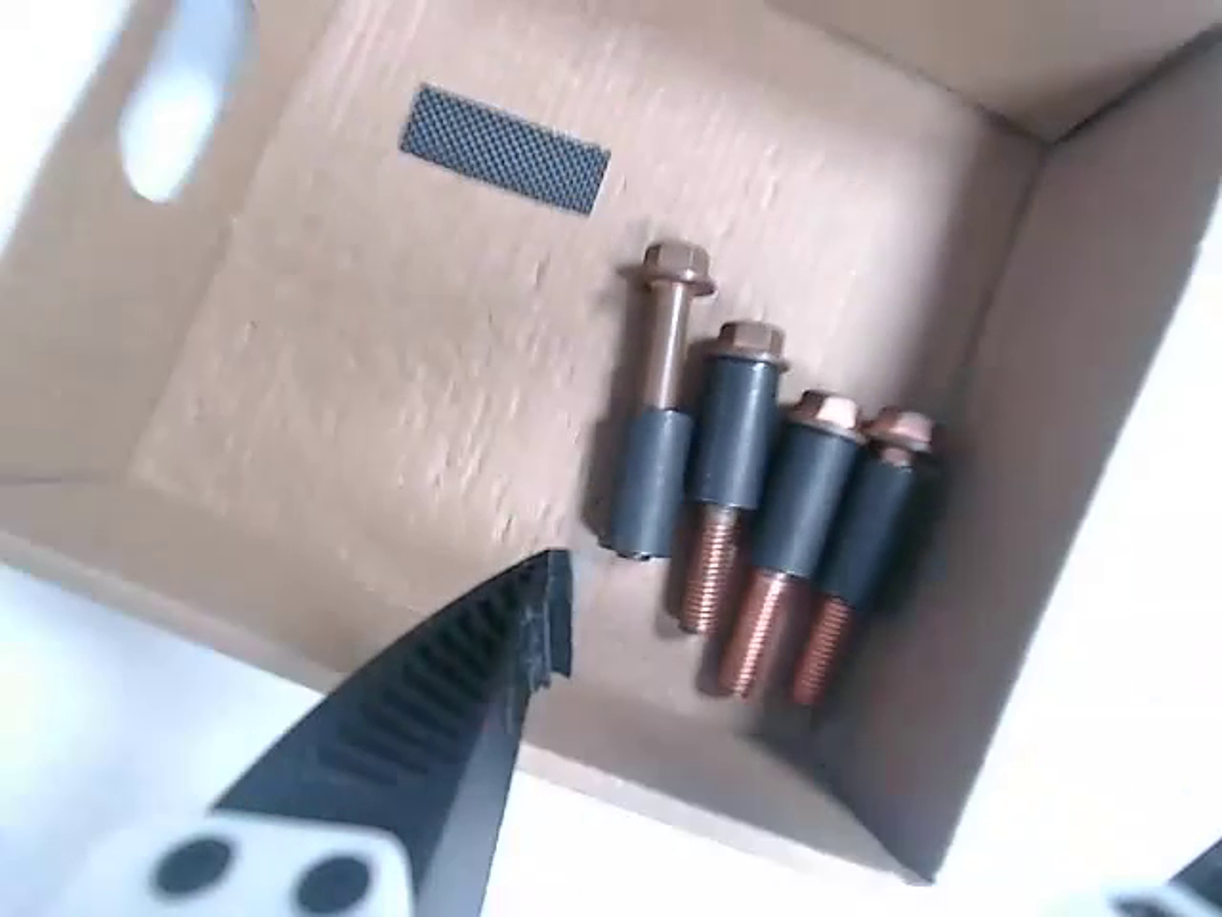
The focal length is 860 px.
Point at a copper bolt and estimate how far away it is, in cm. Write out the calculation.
Pixel: (766, 600)
Edge pixels: (733, 694), (775, 571)
Apparent size = √((775 - 733)² + (694 - 571)²) = 130 px
Actual size ≈ 3.0 cm
Distance = focal length · actual size / apparent size = 860 · 3.0 / 130 = 19.8 cm
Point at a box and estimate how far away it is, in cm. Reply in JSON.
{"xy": [316, 386], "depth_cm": 20.6}
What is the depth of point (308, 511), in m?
0.204
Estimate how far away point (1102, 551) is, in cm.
15.4
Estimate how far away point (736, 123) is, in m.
0.216
